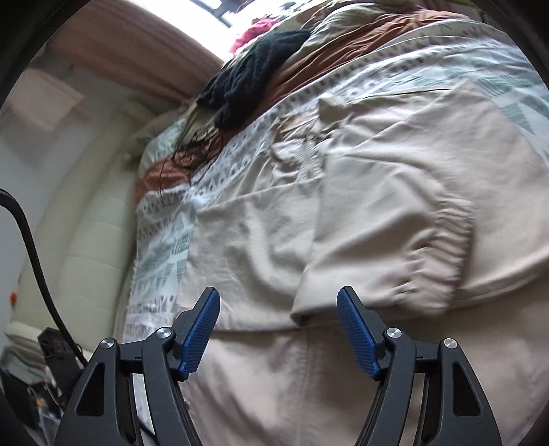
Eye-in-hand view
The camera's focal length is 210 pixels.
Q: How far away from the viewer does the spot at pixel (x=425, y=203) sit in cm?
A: 14.2
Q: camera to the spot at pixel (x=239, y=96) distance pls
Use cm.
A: 55.7
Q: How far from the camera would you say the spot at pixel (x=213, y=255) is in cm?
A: 39.7
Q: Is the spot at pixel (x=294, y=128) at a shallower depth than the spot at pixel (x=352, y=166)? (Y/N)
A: N
